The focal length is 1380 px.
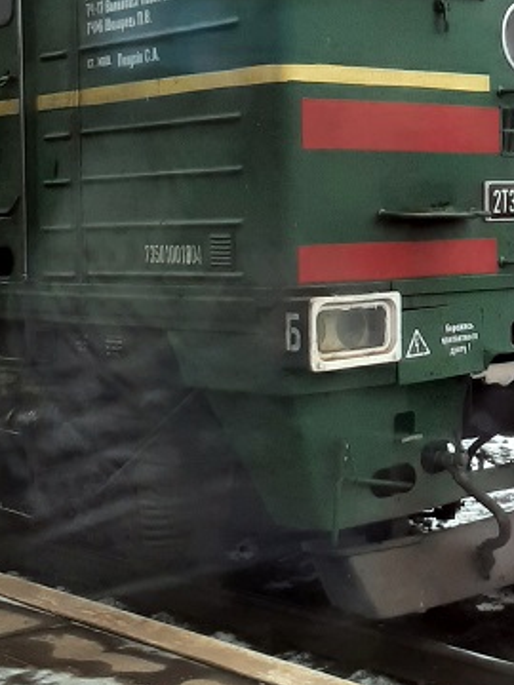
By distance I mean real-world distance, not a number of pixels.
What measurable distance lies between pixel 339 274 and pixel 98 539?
1901mm

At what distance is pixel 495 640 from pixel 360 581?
33.8 inches

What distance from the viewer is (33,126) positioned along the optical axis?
233 inches

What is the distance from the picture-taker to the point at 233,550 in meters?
6.00

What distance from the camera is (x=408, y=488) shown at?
17.1 feet

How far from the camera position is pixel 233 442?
17.2 ft

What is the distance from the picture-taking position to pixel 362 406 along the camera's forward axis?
512 cm

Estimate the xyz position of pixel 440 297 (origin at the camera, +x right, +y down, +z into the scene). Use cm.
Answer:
(70, -17, 526)

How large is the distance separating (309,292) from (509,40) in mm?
1511

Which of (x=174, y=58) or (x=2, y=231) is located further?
(x=2, y=231)

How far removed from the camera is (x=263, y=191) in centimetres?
483

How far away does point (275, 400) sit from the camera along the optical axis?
499 centimetres

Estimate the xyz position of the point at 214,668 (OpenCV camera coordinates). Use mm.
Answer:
(-136, 1052, 4567)

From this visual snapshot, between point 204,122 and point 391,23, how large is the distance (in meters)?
0.78

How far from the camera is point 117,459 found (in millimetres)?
5858

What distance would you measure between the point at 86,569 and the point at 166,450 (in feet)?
3.43

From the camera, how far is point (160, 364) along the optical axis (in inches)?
215

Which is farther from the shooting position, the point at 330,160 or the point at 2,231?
the point at 2,231

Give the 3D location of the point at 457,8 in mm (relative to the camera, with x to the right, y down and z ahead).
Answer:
(779, -1297, 5280)

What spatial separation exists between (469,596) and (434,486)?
479mm
